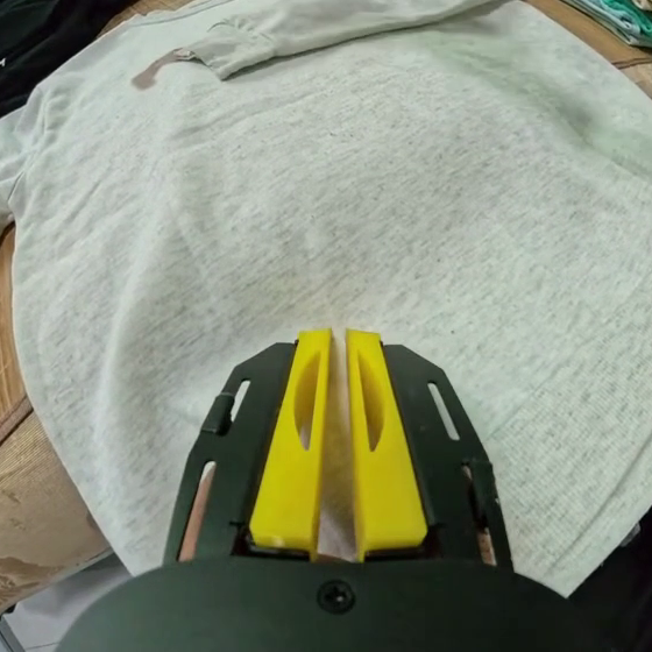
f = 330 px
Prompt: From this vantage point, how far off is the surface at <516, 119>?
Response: I'd estimate 9.7 in.

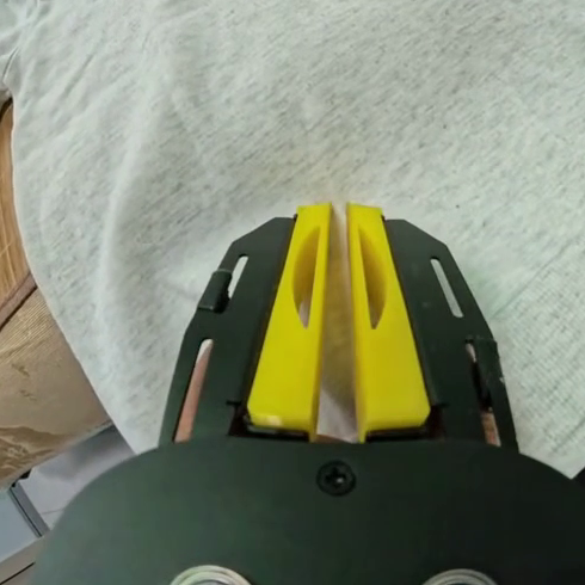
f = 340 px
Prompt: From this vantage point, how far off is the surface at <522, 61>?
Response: I'd estimate 6.2 in.

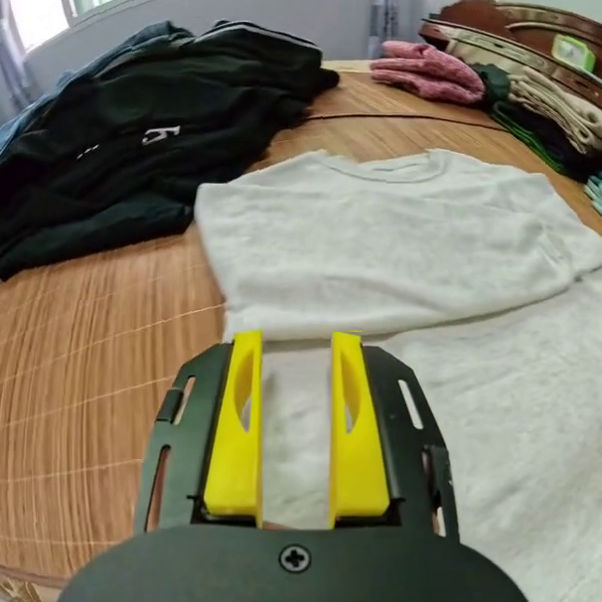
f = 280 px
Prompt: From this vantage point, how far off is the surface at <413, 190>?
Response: I'd estimate 19.5 in.

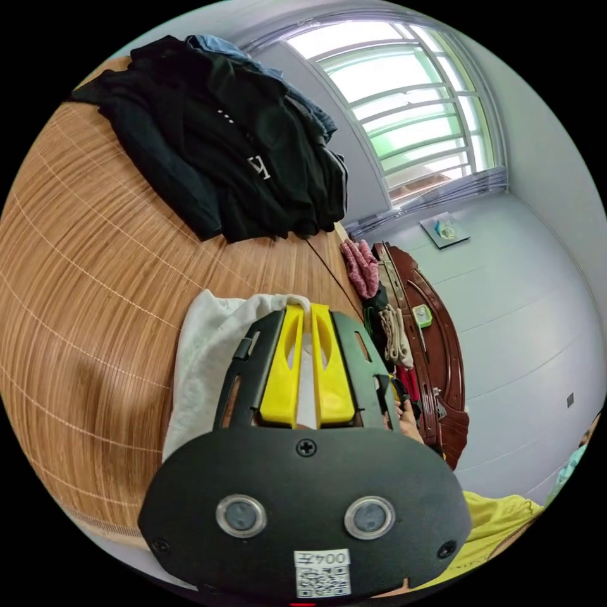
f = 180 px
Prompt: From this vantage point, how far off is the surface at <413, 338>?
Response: I'd estimate 57.3 in.

